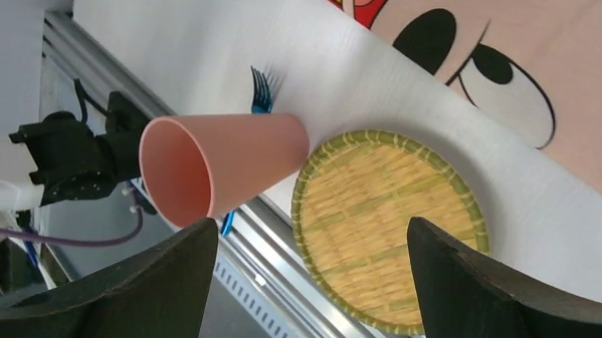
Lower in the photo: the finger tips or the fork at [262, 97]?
the finger tips

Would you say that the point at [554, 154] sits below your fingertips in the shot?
no

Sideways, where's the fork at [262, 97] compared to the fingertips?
left: 0.053m

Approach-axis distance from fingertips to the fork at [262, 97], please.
0.221m

